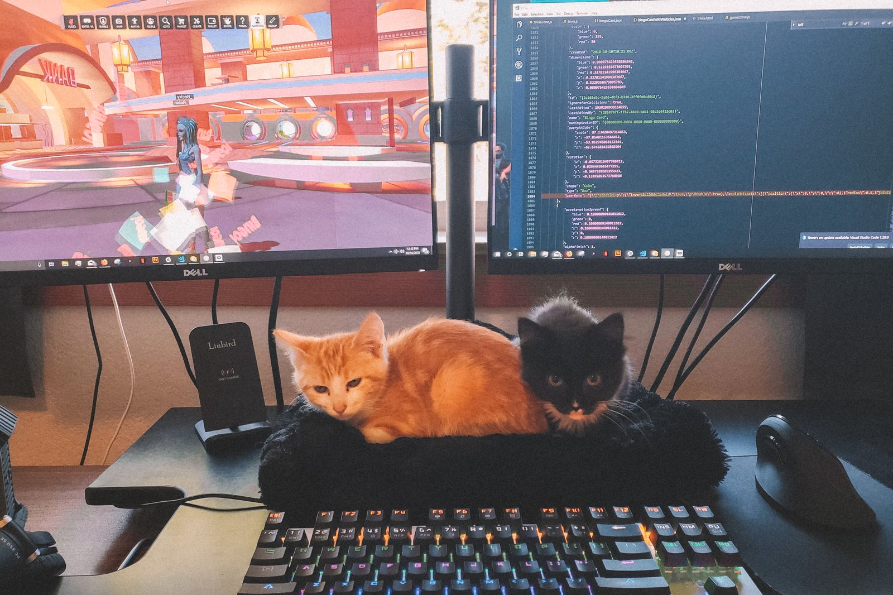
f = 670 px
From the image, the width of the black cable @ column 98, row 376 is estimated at 0.007 m.
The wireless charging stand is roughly 0.064 m across.
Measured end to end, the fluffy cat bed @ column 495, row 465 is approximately 0.367 m.
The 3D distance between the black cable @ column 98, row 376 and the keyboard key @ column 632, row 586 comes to 0.695 m.
